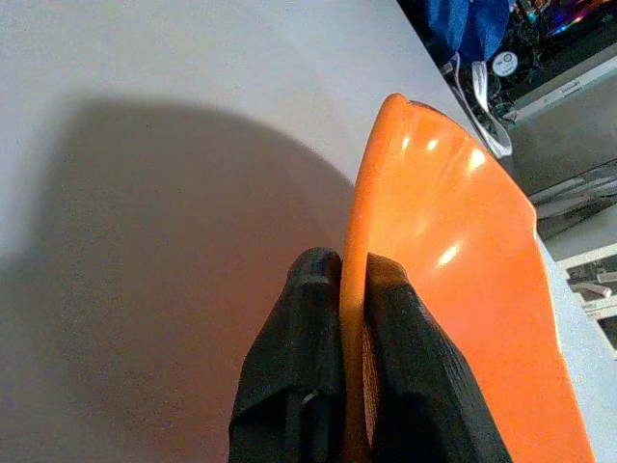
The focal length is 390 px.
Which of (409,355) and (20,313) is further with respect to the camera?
(20,313)

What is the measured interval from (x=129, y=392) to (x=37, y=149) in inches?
2.62

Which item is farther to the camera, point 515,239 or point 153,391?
point 515,239

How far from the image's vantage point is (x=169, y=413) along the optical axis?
0.095 meters

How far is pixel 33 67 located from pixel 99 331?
76 millimetres

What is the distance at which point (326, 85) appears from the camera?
0.234 metres

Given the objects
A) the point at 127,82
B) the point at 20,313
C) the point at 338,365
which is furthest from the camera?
the point at 127,82

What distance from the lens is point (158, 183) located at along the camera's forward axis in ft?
0.401

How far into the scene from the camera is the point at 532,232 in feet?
0.677

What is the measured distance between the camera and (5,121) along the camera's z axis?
96 millimetres

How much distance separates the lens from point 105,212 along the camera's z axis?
0.106 m

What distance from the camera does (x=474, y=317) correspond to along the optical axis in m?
0.207

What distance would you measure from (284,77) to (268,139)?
0.050 meters

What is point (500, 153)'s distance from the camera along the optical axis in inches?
24.54

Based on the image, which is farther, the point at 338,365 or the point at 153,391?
the point at 153,391

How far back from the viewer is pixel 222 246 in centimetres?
12.9

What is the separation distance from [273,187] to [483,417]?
0.392ft

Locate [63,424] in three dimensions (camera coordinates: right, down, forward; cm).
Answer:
(-5.2, 4.1, 8.0)

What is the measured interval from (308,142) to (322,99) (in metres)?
0.044

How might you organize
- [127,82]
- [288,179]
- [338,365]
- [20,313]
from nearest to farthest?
[338,365] < [20,313] < [127,82] < [288,179]

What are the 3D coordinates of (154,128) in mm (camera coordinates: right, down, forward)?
(-53, -34, 131)

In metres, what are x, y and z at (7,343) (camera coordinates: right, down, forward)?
(-0.063, 0.024, 0.079)

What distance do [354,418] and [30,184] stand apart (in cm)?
9.4
